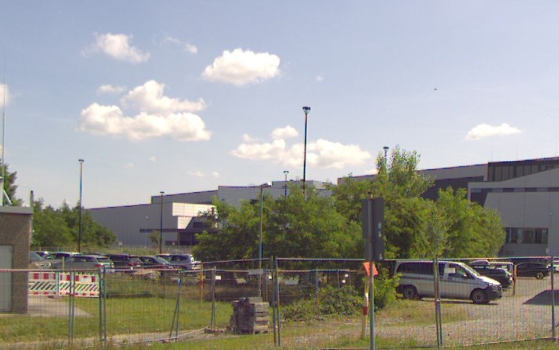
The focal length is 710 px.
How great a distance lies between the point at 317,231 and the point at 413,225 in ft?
27.7

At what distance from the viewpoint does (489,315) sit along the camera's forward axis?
22943mm

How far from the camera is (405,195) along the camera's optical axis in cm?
3904

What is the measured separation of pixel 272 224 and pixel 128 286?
706 centimetres

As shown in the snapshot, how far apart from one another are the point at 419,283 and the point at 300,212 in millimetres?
6606

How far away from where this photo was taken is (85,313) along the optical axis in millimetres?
21497

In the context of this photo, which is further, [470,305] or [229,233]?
[229,233]

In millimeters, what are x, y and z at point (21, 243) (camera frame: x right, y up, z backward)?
(-8381, -2135, -22552)

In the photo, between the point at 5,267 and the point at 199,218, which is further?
the point at 199,218

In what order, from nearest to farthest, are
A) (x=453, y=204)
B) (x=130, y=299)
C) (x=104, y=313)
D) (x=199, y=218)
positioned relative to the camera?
(x=104, y=313), (x=130, y=299), (x=199, y=218), (x=453, y=204)

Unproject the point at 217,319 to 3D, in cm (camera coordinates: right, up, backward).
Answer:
(-216, -486, -2426)

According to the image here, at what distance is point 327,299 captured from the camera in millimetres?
29058

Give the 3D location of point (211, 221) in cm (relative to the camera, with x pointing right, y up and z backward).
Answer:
(-354, -235, -3678)

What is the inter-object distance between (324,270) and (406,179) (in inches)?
416

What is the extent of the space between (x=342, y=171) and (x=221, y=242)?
757cm

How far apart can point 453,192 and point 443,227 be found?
2.78 m

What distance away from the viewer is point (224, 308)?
26360 mm

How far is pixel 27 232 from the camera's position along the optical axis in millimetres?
23538

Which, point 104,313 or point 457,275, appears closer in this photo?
point 104,313

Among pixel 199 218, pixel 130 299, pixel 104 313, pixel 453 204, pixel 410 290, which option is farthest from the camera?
pixel 453 204

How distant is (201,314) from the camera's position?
24.3 meters

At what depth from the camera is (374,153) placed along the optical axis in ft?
138

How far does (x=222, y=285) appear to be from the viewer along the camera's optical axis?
32.3 m
